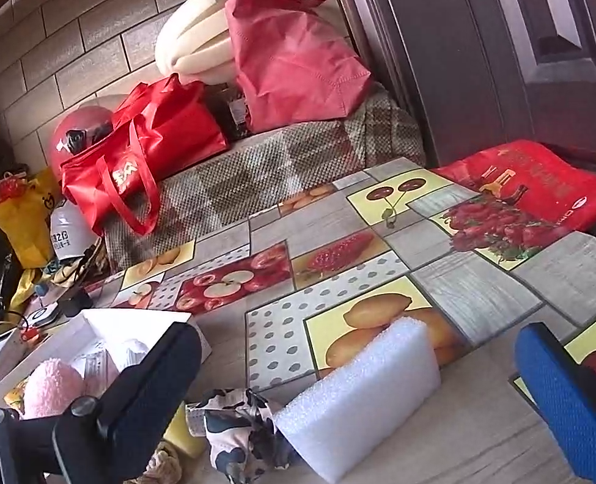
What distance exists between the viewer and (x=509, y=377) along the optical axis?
0.176m

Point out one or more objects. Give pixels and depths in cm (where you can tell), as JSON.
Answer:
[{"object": "spotted cloth scrap", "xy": [241, 431], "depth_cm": 18.8}, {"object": "white foam block", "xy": [363, 413], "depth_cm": 16.6}, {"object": "braided rope ring", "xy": [158, 471]}]

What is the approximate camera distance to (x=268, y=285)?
41.2cm

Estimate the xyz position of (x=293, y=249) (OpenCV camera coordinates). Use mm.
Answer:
(-6, 9, 484)

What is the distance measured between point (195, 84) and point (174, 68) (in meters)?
0.067

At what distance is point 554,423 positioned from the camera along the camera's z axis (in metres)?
0.072

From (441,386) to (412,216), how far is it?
25.5cm

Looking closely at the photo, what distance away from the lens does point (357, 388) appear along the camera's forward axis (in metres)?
0.165

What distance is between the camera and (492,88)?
0.684m

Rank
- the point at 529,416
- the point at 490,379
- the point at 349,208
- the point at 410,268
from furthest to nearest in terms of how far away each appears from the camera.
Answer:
the point at 349,208 > the point at 410,268 > the point at 490,379 > the point at 529,416

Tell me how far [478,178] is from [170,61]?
727 millimetres

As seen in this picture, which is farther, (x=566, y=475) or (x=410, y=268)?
(x=410, y=268)

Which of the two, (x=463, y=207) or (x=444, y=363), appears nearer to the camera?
(x=444, y=363)

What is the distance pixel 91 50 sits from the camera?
96.1cm

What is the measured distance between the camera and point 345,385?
0.167m

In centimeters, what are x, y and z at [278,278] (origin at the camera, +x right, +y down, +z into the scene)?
(-2.2, 4.0, 41.9)

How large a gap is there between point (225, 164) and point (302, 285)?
46.0 cm

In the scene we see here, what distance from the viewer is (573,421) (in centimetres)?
6.3
